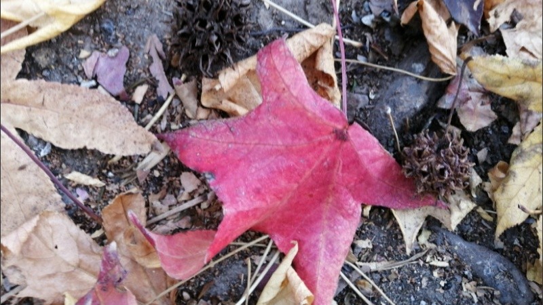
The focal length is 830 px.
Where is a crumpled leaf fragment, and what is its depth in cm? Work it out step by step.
Location: (247, 82)
Edge pixels: (201, 99), (331, 55)
Size in the image = √((331 - 201)² + (99 - 55)²) = 137 px
Real size ≈ 5.8 cm
Depth = focal length × real size / size in the image = 830 × 5.8 / 137 = 35.1 cm
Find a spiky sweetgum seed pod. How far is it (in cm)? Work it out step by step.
Location: (438, 163)
Edge pixels: (404, 148), (469, 179)
Size in the image = √((469 - 404)² + (179 - 148)²) = 72 px
Real size ≈ 3.0 cm
Depth = focal length × real size / size in the image = 830 × 3.0 / 72 = 34.6 cm
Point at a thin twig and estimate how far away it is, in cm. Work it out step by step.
Location: (398, 71)
Edge pixels: (336, 59), (452, 78)
Size in the image = √((452 - 336)² + (78 - 59)²) = 118 px
Real size ≈ 5.0 cm
Depth = focal length × real size / size in the image = 830 × 5.0 / 118 = 35.2 cm
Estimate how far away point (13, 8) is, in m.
0.328
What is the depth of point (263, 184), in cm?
33.0
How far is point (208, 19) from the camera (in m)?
0.331
